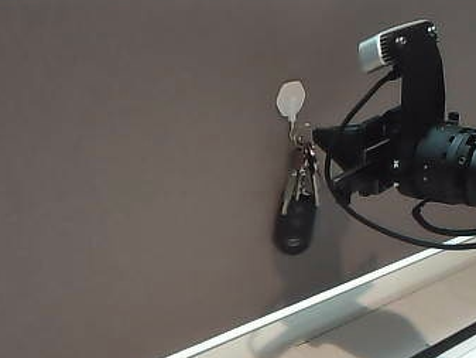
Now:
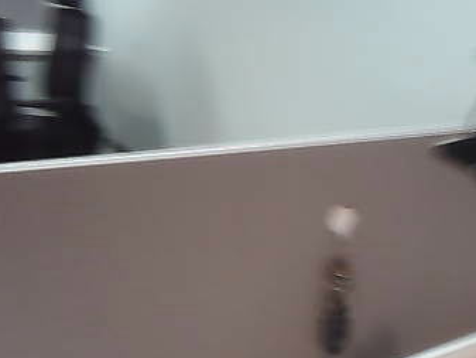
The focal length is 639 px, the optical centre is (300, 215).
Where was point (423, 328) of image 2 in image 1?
[388, 235]
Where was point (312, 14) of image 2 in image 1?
out of view
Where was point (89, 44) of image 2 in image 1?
out of view
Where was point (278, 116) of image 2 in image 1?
hidden
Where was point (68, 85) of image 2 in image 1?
out of view
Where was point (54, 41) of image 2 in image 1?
out of view
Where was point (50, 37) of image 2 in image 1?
out of view
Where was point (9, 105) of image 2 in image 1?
out of view
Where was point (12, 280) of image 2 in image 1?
out of view
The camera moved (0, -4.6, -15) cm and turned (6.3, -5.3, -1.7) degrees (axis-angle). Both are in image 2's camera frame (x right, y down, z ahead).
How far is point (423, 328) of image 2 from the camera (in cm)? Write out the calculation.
In image 1: (388, 235)
Lens distortion: small
Without the rotation = (388, 235) rotated by (-6.3, 5.3, 1.7) degrees = (449, 310)
Disparity in x = 449 - 423 = 26 px
Pixels from centre = 449 - 300 = 149 px
Depth = (focal length · move right - pixels from centre · move ahead) / disparity = (639 · 0 - 149 · (-15)) / 26 = (0 - (-2235)) / 26 = 2235 / 26 = 86.0 cm
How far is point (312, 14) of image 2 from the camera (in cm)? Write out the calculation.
In image 1: out of view, so can't triangulate
Depth by eye ≈ 215.3 cm
